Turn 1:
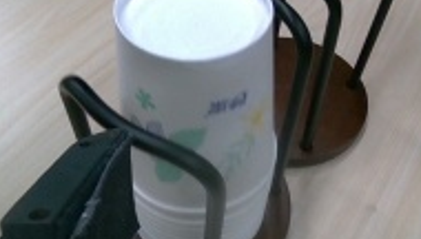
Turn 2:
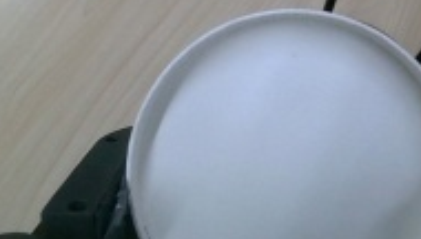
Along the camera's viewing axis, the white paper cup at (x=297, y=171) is 8.2 centimeters out.
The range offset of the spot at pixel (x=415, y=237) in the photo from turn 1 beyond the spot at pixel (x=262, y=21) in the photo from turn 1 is 10.1 centimeters.
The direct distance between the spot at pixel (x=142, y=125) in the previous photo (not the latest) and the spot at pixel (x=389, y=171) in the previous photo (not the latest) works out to 18.3 centimeters.
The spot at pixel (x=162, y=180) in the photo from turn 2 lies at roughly 8.4 centimeters from the camera.
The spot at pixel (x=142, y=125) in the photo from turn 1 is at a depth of 17.3 centimeters.
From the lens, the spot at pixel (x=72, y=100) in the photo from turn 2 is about 33.6 centimeters away.
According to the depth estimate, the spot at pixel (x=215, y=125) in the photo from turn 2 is 8.4 centimeters from the camera.
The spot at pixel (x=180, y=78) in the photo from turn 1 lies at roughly 15.2 centimeters from the camera.
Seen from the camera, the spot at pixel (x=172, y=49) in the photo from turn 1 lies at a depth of 15.5 centimeters.
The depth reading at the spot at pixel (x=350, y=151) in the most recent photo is 8.1 centimeters.
